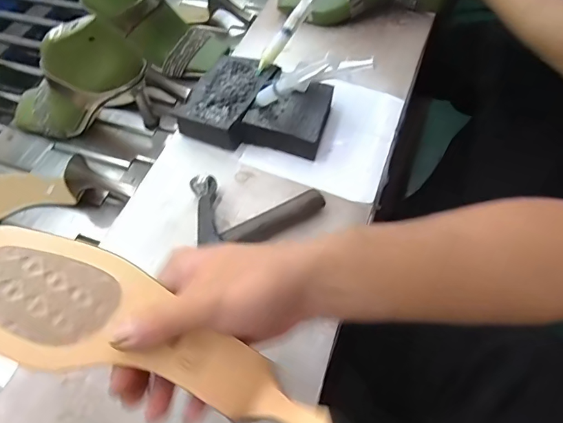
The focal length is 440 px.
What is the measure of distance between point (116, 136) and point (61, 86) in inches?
4.57

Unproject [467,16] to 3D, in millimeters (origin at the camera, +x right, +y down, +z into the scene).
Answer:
(257, -269, 608)

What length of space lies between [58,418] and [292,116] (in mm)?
359

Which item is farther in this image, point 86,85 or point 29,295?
point 86,85

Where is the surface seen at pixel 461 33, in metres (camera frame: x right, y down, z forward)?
(0.260, -0.258, 0.638)

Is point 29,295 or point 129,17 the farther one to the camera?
point 129,17

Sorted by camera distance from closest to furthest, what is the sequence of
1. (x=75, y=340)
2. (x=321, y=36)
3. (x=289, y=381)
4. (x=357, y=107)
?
(x=75, y=340) < (x=289, y=381) < (x=357, y=107) < (x=321, y=36)

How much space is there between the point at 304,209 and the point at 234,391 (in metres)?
0.195

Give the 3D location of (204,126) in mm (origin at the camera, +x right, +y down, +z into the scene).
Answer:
(-86, -95, 492)

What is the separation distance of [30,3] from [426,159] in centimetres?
91.7

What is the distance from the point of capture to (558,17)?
564 millimetres

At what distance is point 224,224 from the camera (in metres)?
0.453

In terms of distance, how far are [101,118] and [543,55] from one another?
625 mm

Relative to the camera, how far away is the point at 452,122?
0.993m

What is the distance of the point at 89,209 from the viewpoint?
54.3 centimetres

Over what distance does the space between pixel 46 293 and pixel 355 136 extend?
36.3 centimetres

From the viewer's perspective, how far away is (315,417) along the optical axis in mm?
268

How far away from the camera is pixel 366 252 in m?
0.306

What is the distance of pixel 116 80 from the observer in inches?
21.39

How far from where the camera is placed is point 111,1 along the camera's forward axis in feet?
2.047

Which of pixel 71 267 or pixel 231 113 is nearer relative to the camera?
pixel 71 267

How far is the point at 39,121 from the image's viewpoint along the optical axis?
0.614m

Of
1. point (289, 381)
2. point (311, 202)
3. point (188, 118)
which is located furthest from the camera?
point (188, 118)
